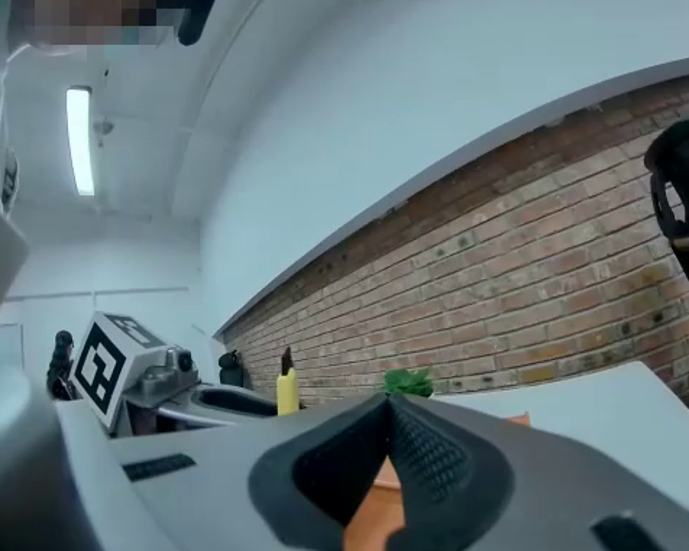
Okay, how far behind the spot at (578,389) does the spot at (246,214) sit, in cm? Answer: 142 cm
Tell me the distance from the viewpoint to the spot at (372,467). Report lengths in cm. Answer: 8 cm
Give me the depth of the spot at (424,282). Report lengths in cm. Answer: 78 cm
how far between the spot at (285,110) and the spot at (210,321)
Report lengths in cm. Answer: 263 cm
